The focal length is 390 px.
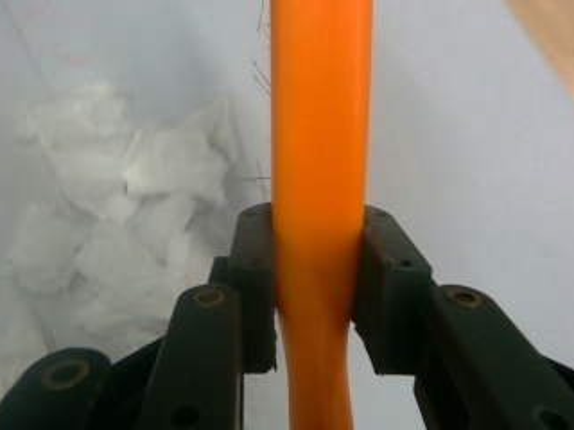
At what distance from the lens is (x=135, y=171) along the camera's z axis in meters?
0.214

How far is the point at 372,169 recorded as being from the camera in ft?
0.777

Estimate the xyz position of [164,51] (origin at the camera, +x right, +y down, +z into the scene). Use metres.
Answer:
(-0.074, -0.099, 0.233)

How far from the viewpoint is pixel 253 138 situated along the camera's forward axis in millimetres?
228

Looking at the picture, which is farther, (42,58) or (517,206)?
(517,206)

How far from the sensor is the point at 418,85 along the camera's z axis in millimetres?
254

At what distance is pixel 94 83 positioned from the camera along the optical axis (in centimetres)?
22.2

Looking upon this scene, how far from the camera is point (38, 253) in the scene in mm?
198

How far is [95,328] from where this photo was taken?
195 millimetres

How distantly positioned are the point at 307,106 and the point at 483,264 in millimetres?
198

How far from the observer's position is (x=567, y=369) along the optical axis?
0.064 m

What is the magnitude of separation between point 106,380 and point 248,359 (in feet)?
0.097

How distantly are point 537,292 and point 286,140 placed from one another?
224mm

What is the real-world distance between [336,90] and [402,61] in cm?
20.2

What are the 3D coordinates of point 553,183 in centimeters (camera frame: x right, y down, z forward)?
(17.2, -2.0, 25.5)

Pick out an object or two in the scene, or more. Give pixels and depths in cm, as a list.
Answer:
- orange handle [320, 153]: 8.4 cm

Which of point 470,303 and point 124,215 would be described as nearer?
point 470,303

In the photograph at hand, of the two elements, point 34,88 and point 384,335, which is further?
point 34,88
